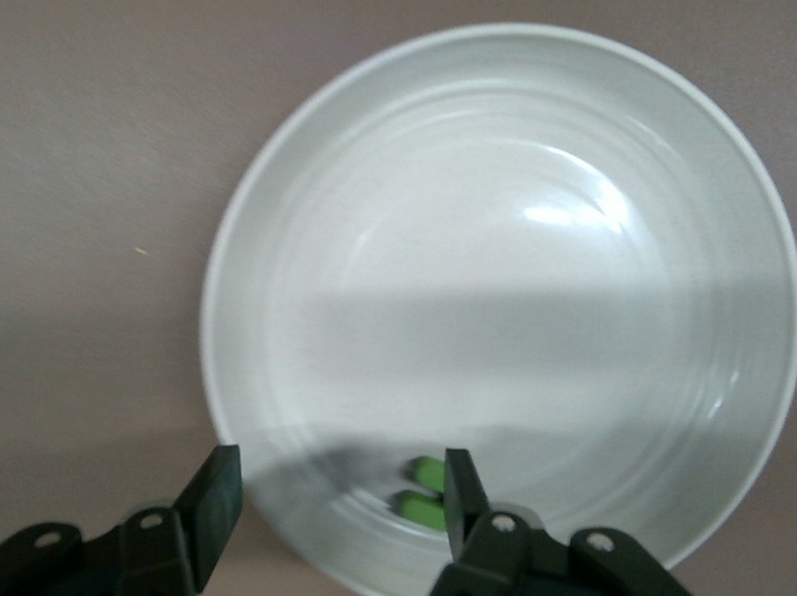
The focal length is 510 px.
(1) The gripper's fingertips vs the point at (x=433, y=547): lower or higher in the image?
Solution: higher
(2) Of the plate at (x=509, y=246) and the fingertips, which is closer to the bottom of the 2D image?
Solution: the fingertips
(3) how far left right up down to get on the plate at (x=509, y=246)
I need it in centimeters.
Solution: right 5.8 and up 7.2
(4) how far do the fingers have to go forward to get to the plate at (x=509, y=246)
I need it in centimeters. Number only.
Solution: 2.8
